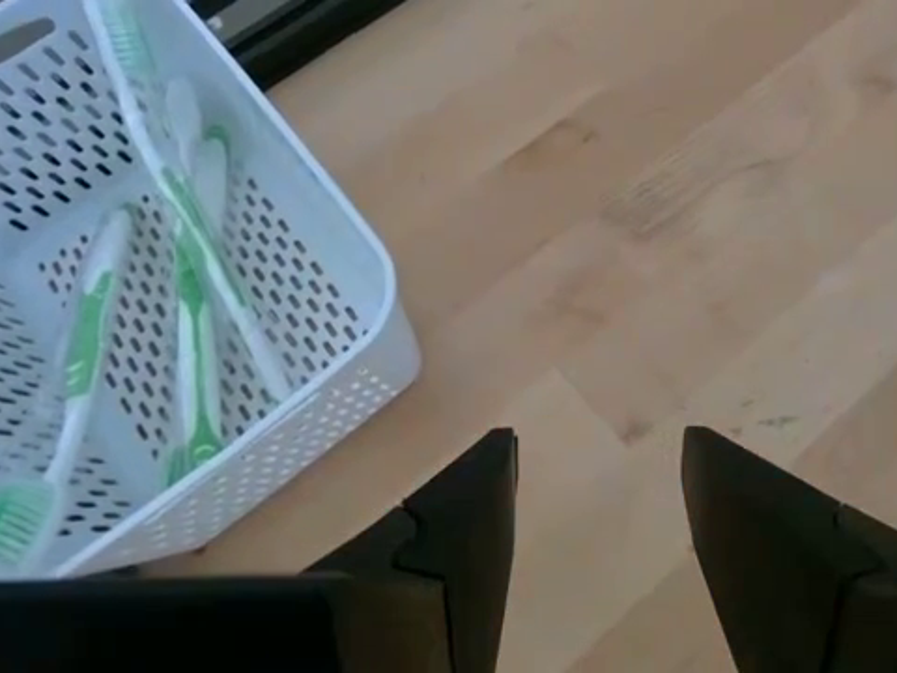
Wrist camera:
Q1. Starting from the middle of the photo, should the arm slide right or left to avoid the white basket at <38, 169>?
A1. right

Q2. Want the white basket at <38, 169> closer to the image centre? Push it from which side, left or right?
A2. left

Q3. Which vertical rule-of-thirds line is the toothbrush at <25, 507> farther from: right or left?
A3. right

